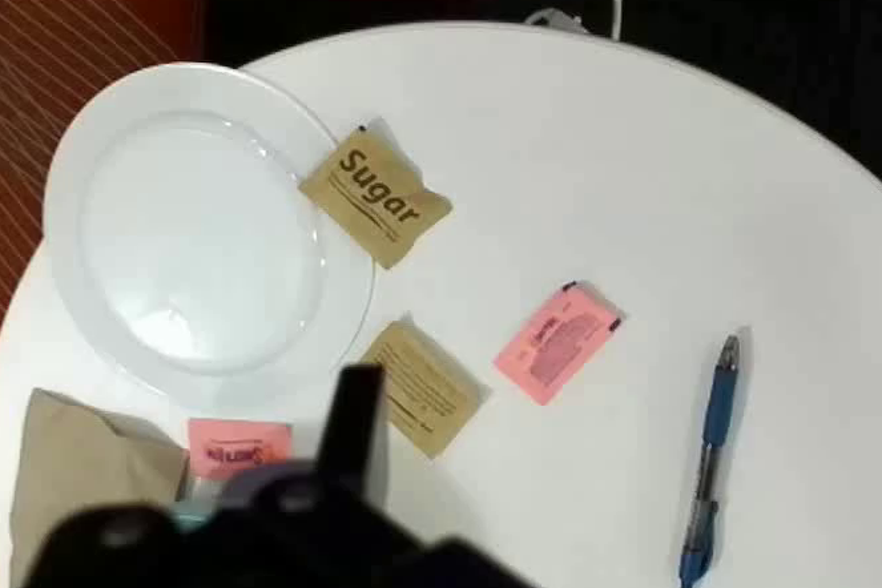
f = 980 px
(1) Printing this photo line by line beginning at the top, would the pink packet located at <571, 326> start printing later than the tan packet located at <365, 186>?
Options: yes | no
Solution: yes
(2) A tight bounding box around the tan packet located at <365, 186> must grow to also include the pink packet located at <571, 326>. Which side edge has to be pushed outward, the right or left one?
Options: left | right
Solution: right
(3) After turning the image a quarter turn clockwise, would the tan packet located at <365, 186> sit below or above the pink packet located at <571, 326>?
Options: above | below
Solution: above
